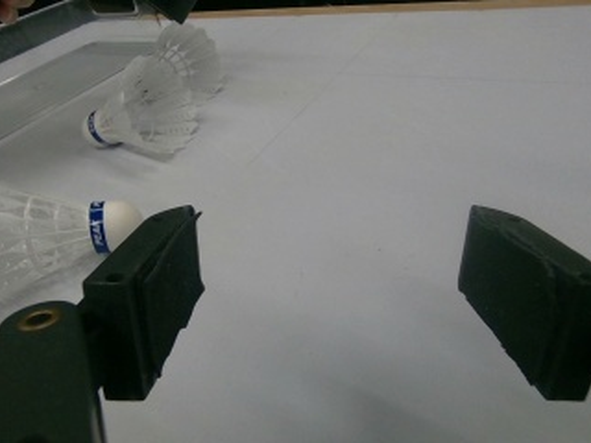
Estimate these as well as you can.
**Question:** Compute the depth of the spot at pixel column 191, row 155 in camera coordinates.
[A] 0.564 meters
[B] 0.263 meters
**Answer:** [B] 0.263 meters

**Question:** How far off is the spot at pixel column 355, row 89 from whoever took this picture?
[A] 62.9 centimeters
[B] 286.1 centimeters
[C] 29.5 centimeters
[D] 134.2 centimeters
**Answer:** [C] 29.5 centimeters

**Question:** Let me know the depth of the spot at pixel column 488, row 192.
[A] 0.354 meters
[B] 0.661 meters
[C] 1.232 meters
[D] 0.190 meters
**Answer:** [D] 0.190 meters

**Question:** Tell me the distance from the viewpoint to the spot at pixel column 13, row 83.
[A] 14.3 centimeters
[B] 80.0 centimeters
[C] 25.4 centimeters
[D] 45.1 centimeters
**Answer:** [D] 45.1 centimeters

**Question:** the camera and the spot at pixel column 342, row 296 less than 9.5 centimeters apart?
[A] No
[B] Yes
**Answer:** [A] No

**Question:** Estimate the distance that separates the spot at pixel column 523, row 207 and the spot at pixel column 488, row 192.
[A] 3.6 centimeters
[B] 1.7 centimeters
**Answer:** [B] 1.7 centimeters

